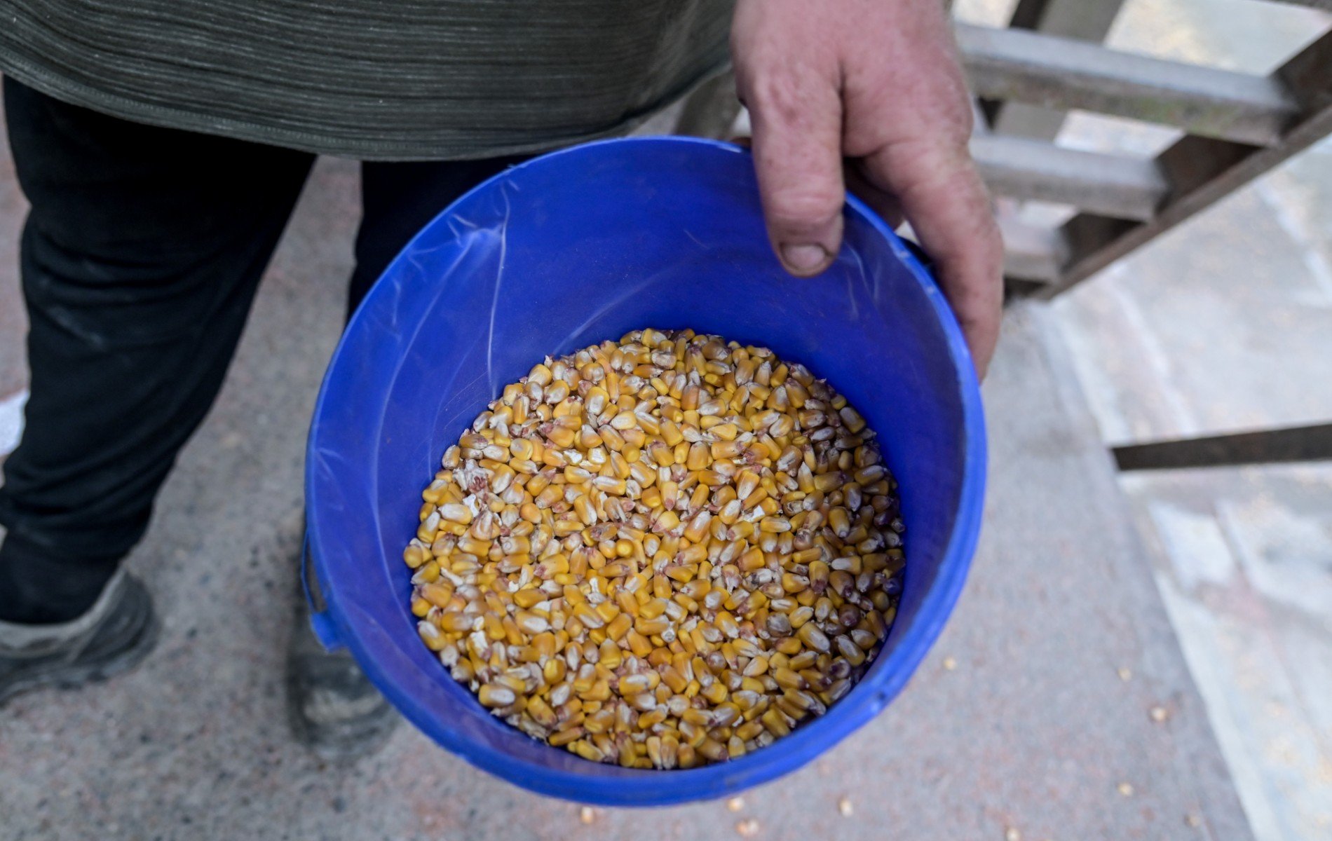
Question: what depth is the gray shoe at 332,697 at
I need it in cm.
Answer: Estimated at 108.3 centimetres.

